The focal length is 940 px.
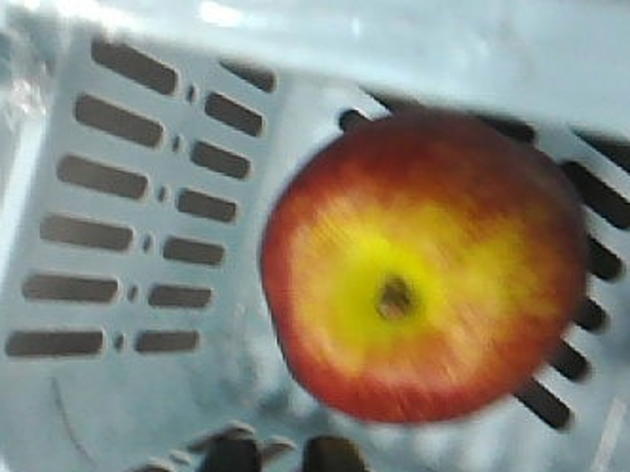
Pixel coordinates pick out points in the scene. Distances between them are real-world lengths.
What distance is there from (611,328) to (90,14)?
0.247 meters

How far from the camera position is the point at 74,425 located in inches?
10.15

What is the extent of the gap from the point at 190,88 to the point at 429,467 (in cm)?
15.3

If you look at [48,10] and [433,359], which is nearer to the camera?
[48,10]

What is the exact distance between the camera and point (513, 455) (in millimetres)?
324

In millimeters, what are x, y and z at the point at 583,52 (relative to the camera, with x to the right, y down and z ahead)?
(28, -19, 99)

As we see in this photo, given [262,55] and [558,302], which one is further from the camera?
[558,302]

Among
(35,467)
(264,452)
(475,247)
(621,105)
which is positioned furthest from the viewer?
(264,452)

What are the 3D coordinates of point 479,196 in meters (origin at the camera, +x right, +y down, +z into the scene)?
(0.035, -0.008, 0.200)

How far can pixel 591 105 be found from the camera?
0.323 ft

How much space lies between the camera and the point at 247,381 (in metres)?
0.342

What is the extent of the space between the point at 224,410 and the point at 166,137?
10.4 centimetres

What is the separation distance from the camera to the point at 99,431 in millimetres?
266

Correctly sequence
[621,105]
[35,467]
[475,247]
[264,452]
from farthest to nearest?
[264,452]
[35,467]
[475,247]
[621,105]

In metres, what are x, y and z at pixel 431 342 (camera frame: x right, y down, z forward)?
(0.026, 0.023, 0.202)

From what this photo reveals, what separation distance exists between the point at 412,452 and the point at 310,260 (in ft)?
0.472

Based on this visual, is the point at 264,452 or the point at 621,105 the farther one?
the point at 264,452

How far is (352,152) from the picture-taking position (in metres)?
0.218

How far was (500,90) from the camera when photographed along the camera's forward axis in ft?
0.326

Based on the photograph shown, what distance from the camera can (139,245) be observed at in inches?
11.12

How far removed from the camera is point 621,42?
0.323 ft

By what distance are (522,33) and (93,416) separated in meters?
0.201

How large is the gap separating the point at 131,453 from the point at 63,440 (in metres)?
0.028
